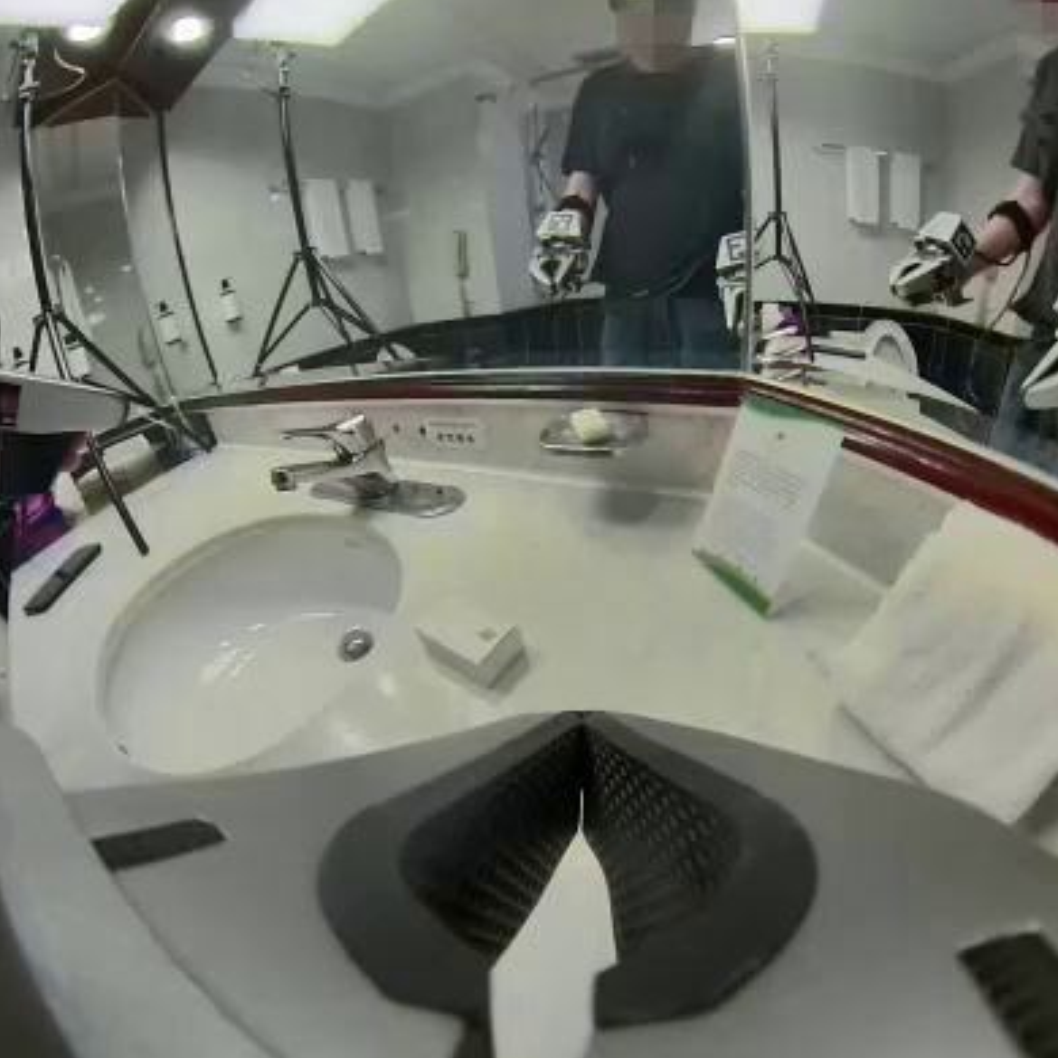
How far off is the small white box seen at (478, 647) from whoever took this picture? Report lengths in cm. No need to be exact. About 26 cm.
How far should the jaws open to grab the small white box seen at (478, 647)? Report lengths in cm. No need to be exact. About 5 cm.
